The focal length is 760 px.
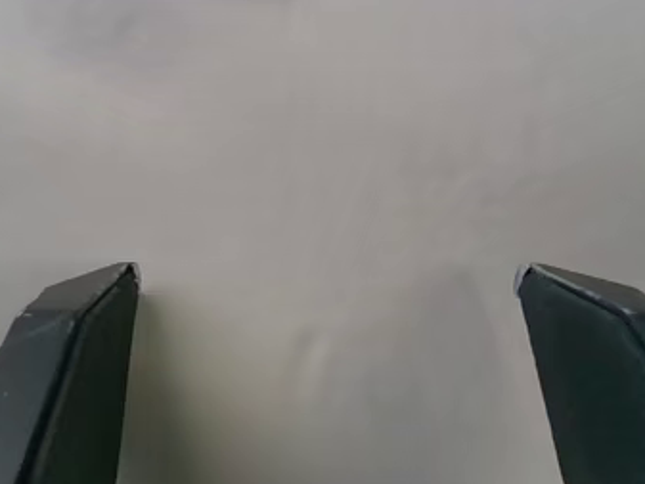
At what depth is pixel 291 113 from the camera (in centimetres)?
11.7

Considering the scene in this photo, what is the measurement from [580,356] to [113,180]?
0.220 feet

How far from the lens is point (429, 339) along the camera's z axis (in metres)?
0.110

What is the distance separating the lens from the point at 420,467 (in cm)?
10.2

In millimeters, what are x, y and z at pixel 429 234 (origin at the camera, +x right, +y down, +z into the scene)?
(16, -1, 115)

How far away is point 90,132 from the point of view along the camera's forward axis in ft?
0.363

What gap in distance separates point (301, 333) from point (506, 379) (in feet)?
0.099

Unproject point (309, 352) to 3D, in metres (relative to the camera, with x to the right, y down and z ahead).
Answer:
(-0.002, 0.015, 0.105)

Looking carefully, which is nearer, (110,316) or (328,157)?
(110,316)

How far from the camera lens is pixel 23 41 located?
114 millimetres

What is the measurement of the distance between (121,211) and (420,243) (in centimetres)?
4.4

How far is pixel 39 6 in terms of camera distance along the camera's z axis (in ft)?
0.380

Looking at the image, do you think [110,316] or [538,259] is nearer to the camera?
[110,316]

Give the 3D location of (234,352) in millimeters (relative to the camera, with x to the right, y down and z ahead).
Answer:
(-12, 15, 103)

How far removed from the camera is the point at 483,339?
111 millimetres

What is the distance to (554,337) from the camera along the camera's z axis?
0.307ft

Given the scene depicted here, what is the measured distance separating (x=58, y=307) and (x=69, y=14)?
5.9 cm

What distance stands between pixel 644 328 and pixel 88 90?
82 millimetres

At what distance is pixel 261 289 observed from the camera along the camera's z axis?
0.107 meters
